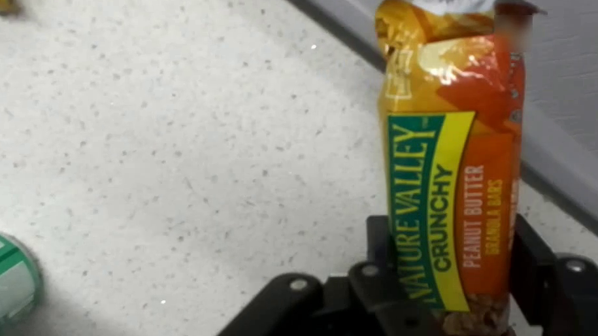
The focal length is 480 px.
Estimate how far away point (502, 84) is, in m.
0.124
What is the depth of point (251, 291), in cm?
24.6
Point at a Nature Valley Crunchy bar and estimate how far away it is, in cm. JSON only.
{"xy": [451, 43], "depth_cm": 12.4}
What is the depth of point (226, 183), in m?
0.227
